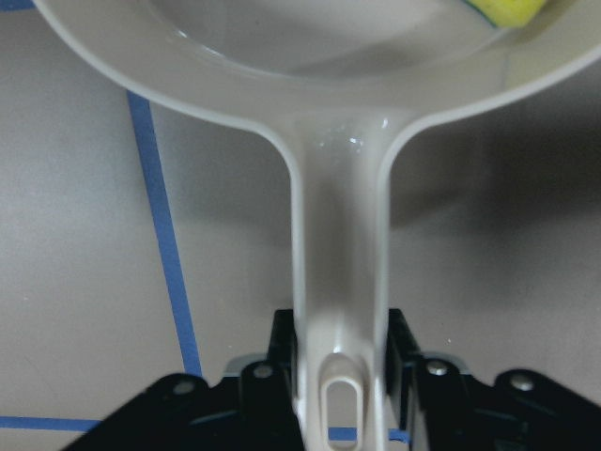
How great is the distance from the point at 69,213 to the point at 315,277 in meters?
0.138

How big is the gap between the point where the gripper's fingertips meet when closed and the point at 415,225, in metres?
0.069

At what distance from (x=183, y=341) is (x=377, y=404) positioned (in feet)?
0.416

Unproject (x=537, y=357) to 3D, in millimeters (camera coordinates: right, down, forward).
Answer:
(116, 67, 221)

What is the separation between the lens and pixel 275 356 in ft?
0.393

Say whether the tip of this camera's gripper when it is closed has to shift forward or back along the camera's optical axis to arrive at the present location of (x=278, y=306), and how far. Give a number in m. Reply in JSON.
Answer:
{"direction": "forward", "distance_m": 0.066}

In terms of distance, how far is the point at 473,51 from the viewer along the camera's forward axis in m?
0.165

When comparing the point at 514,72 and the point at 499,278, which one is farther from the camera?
the point at 499,278

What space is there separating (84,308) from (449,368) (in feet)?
0.668

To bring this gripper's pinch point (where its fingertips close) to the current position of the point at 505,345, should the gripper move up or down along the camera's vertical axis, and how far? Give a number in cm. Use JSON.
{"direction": "down", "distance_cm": 2.2}

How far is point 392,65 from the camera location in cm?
17.3

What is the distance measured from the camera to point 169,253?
0.221 m

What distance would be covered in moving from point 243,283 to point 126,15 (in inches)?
5.04

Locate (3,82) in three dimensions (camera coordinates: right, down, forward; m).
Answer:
(-0.138, -0.065, 0.198)

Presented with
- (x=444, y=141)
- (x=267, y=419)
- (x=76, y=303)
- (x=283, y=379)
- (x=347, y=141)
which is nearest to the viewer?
(x=267, y=419)

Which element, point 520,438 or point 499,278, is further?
point 499,278

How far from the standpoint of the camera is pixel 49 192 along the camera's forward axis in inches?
8.49

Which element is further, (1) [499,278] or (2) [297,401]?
(1) [499,278]

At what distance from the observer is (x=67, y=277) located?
0.232 metres

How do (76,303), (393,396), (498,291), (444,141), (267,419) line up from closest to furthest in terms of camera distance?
(267,419)
(393,396)
(444,141)
(498,291)
(76,303)

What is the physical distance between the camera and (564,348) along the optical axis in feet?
0.713

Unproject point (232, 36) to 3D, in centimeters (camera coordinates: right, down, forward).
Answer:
(-3.0, -7.5, 17.5)

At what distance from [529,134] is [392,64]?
0.215ft

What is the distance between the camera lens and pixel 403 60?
0.172 meters

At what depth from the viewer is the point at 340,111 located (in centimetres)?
15.5

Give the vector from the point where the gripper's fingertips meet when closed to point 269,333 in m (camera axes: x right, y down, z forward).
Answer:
(-0.032, 0.019, 0.073)

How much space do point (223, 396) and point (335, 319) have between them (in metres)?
0.063
